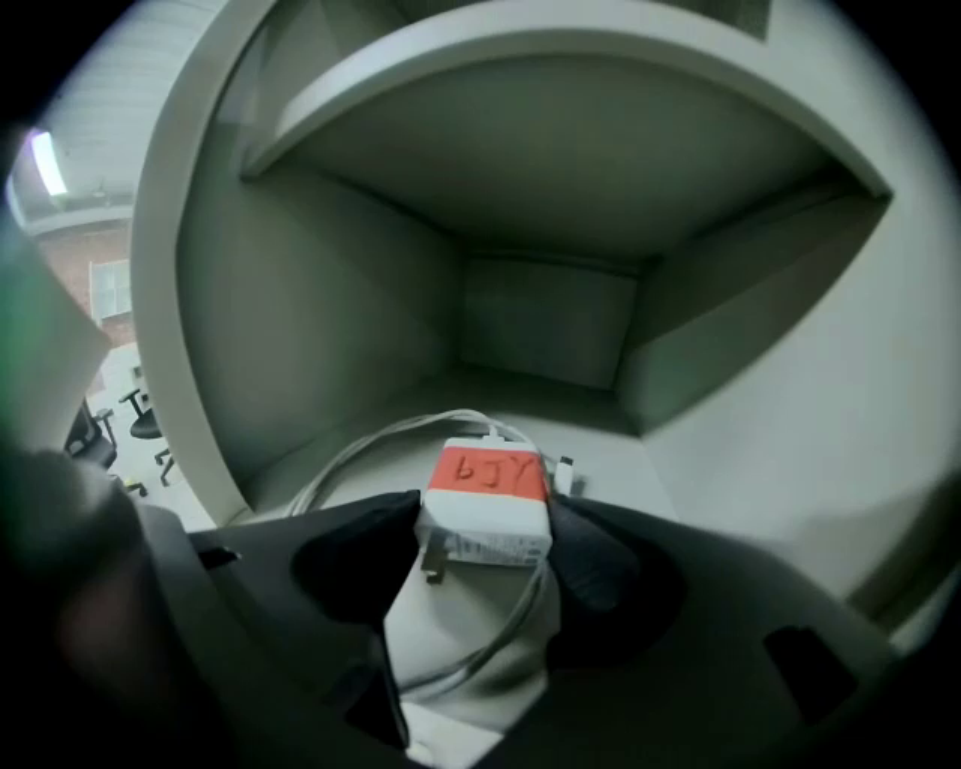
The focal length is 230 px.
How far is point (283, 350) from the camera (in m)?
0.126
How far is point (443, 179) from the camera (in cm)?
14.4
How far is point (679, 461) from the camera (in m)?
0.141
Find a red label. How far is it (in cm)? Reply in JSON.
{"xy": [478, 470], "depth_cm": 10.1}
